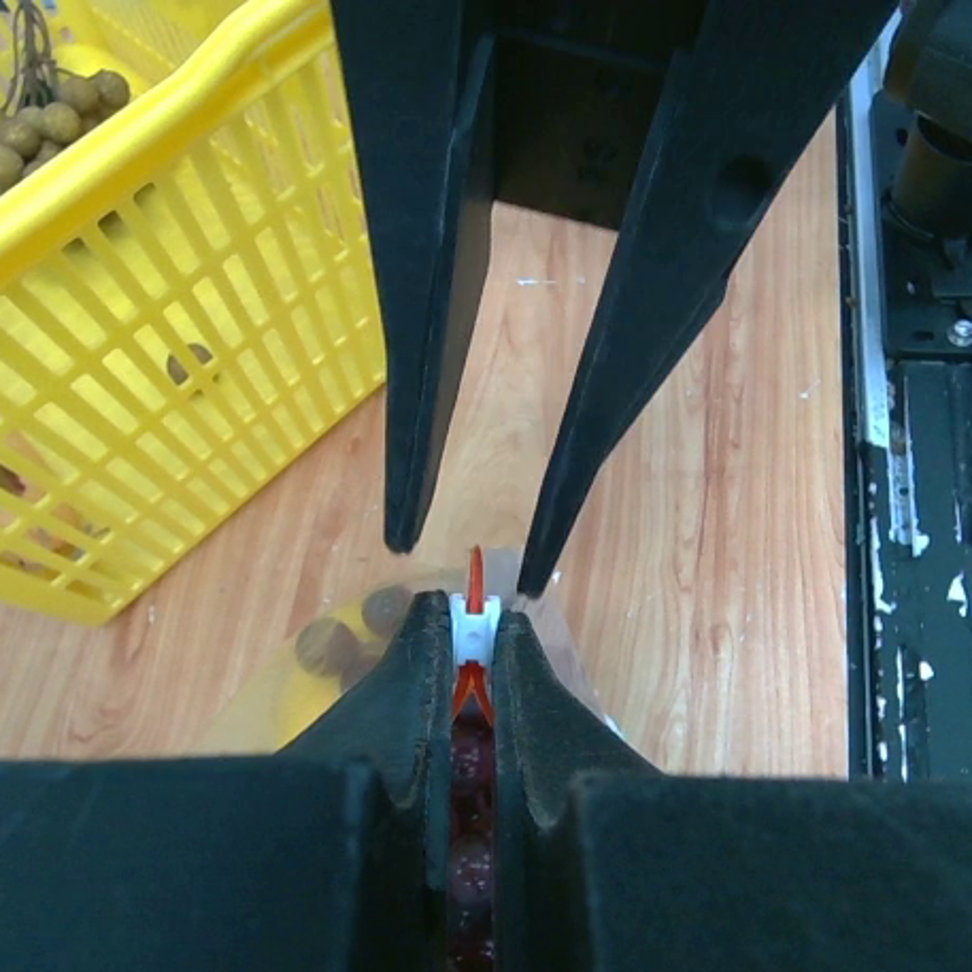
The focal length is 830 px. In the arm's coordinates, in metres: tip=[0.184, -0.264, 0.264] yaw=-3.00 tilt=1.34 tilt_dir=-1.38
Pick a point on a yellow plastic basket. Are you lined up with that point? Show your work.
Yellow plastic basket: at (222, 203)
Where the gripper would land if lowered vertically: (588, 807)
Gap right in the image ≈ -0.112 m
Gap up in the image ≈ 0.185 m
Image right, in the arm's axes = (cos(yaw), sin(yaw)) = (cos(-3.00), sin(-3.00)) = (-0.990, -0.141)
Image up, in the arm's axes = (-sin(yaw), cos(yaw)) = (0.141, -0.990)
Move = gap right * image right + gap up * image up = -0.112 * (-0.990, -0.141) + 0.185 * (0.141, -0.990) = (0.137, -0.167) m
Target = tip + move = (0.184, -0.264) + (0.137, -0.167) = (0.321, -0.431) m
Length of the move = sqrt(0.137^2 + (-0.167)^2) = 0.216 m
Lined up (within 0.02 m)? 0.216 >= 0.02, so no
